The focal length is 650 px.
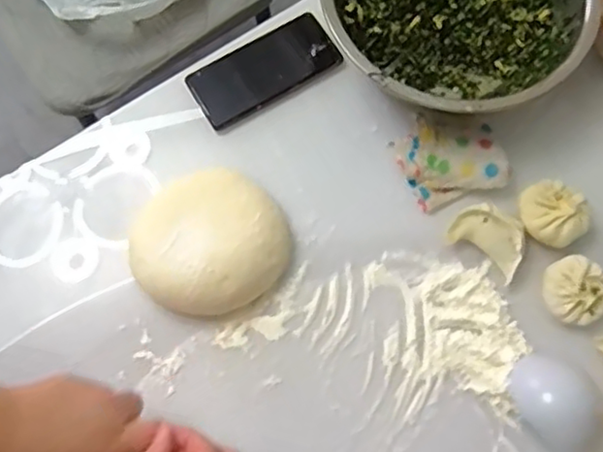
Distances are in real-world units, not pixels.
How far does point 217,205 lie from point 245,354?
0.472 ft

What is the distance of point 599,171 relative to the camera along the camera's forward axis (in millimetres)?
667

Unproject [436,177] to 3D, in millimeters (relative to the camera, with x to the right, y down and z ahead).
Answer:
(136, -52, 656)

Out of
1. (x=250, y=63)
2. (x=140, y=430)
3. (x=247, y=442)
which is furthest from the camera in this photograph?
(x=250, y=63)

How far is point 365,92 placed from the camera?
68.8cm

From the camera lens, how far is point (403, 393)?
2.048 feet

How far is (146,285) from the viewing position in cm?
59.0

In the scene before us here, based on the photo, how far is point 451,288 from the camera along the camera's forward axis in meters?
0.646

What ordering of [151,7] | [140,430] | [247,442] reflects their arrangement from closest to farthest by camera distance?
[140,430], [247,442], [151,7]

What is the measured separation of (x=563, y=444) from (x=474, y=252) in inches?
7.28

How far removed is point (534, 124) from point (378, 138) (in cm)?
16.2

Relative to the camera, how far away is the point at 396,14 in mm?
661

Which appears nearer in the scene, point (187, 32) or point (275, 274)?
point (275, 274)

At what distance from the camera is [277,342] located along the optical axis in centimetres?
62.9

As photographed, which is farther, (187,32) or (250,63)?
(187,32)

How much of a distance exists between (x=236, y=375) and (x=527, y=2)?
491 millimetres

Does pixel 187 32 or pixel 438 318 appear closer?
pixel 438 318

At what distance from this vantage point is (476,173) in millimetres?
644

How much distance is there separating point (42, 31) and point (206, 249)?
26.32 inches

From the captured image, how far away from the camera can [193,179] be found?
2.003ft

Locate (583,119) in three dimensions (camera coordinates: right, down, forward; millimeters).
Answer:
(293, -113, 671)

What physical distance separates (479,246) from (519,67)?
209mm

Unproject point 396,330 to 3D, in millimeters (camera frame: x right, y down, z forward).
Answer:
(90, 97, 638)
